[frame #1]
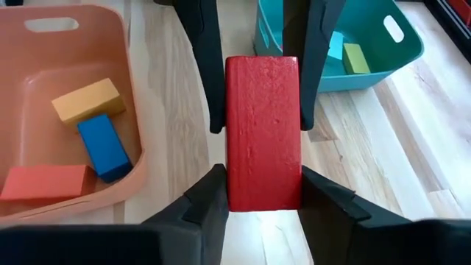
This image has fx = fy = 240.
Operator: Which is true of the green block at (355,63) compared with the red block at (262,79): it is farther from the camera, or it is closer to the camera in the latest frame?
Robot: farther
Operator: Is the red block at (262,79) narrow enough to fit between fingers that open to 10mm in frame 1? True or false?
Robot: false
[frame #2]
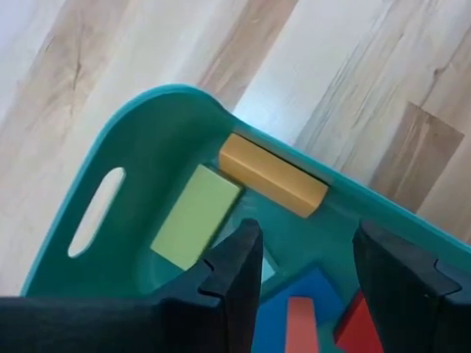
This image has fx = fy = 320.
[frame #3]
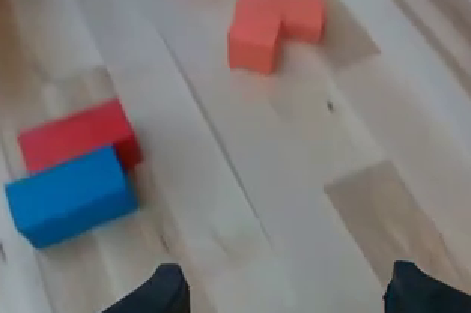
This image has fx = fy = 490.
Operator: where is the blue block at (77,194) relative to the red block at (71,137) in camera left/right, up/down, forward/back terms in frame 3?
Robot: right by 8mm, down by 32mm, back by 15mm
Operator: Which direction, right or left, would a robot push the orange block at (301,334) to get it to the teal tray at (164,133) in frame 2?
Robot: left
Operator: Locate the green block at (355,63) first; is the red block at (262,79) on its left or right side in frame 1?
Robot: left
